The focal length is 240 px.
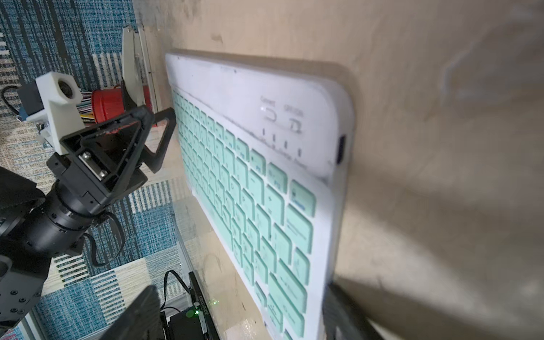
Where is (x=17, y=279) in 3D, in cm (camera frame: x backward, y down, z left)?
(-22.1, 10.6, 26.3)

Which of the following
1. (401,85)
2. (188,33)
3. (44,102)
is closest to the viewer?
(401,85)

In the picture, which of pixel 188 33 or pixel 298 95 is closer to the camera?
pixel 298 95

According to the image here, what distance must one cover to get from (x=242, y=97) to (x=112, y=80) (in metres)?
0.573

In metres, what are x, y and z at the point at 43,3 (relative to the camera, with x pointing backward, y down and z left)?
(-0.420, -0.315, 0.464)

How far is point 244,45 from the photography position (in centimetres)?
11.3

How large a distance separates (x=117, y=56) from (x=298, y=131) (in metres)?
0.617

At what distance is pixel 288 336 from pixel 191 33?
197 mm

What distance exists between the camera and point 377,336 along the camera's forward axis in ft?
0.241

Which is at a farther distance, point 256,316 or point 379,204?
point 256,316

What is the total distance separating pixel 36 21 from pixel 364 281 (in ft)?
2.256

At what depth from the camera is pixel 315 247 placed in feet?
0.317

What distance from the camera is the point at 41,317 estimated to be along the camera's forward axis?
589 mm

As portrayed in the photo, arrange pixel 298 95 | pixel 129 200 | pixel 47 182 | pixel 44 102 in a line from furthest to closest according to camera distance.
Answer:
pixel 129 200 → pixel 47 182 → pixel 44 102 → pixel 298 95

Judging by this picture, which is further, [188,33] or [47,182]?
[47,182]

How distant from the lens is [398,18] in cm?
5.6

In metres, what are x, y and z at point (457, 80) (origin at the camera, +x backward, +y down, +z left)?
(-0.051, -0.016, -0.035)

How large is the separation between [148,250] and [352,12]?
31.43 inches

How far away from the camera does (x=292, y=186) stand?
0.099m

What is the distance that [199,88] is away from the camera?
0.586 ft

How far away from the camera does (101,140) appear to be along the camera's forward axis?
0.230m

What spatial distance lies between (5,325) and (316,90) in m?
0.385

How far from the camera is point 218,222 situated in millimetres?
211
